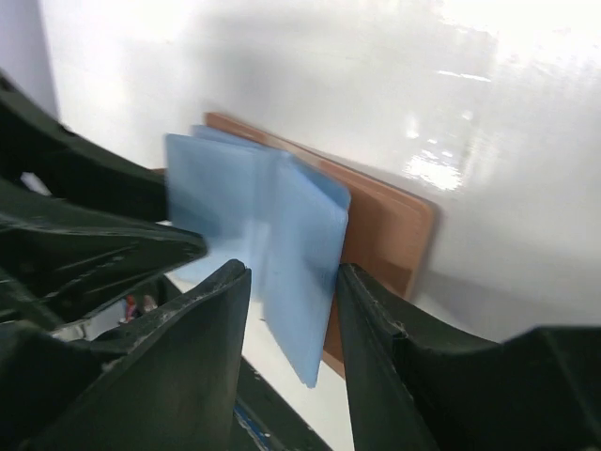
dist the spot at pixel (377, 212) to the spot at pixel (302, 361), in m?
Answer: Just about 0.083 m.
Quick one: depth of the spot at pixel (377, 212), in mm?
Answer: I'd estimate 154 mm.
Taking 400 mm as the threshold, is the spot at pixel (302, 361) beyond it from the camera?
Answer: no
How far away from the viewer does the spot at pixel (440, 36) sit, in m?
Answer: Close to 0.121 m.
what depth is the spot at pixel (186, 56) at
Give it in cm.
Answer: Depth: 23.2 cm.
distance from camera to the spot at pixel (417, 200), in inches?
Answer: About 5.6 in.
